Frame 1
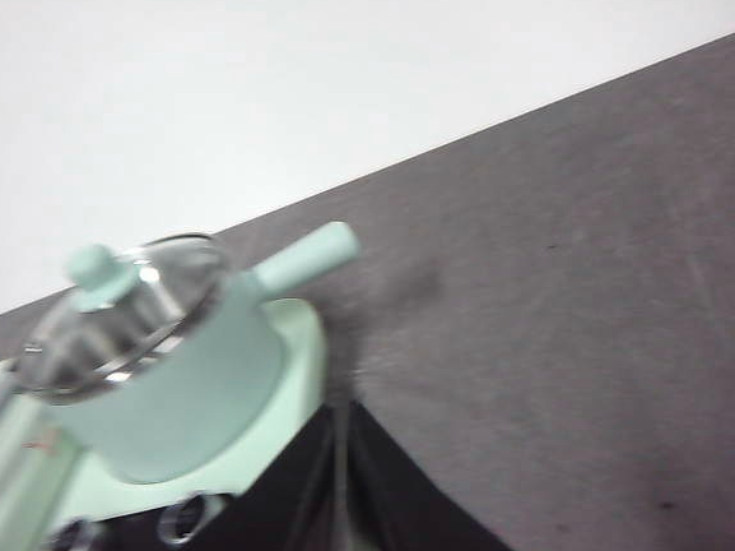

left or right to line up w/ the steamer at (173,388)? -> Hmm, left.
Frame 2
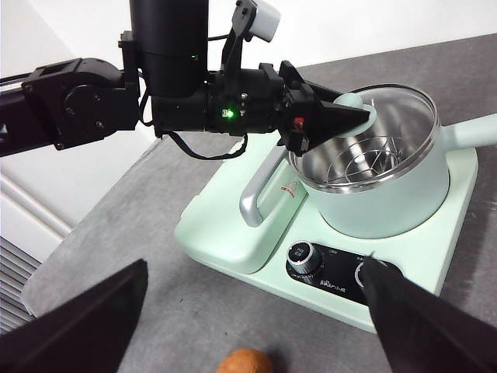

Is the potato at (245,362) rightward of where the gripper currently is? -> No.
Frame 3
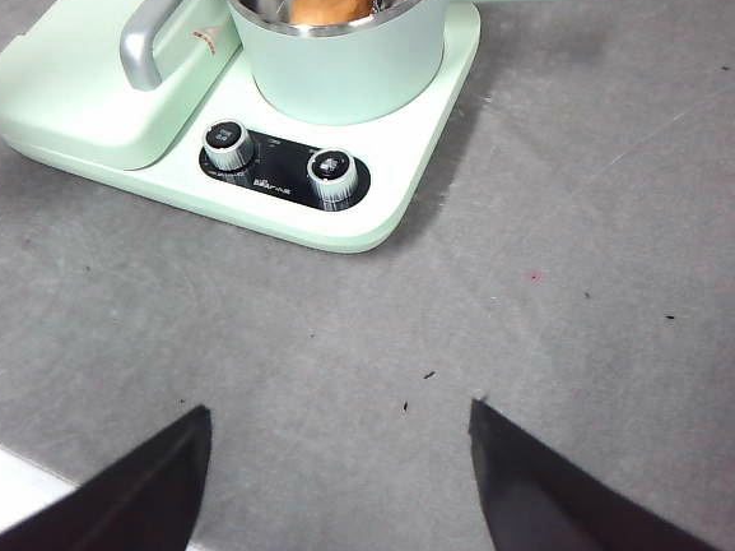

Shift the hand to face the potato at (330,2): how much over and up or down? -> The move is 0.5 cm to the left and 10.8 cm up.
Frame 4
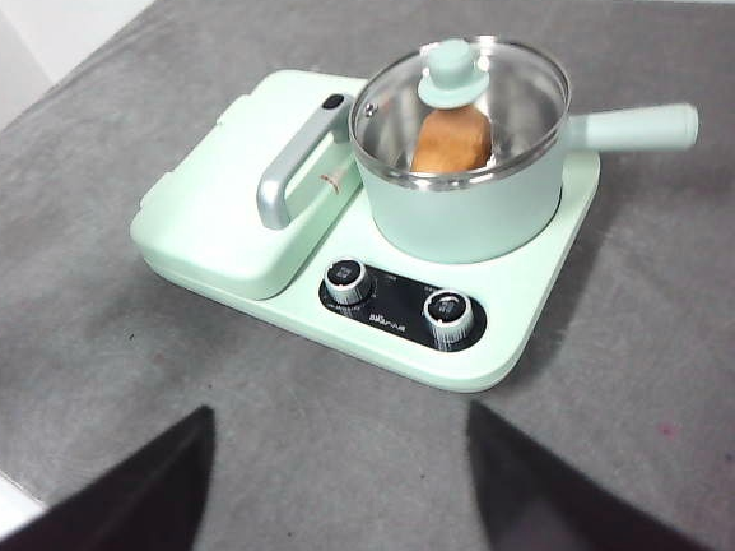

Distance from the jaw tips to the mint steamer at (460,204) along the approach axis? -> Roughly 27.6 cm ahead of the tips.
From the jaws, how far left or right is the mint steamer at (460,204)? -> I'd say 8.2 cm to the right.
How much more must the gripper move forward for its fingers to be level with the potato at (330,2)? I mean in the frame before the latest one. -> The potato at (330,2): 31.9 cm.
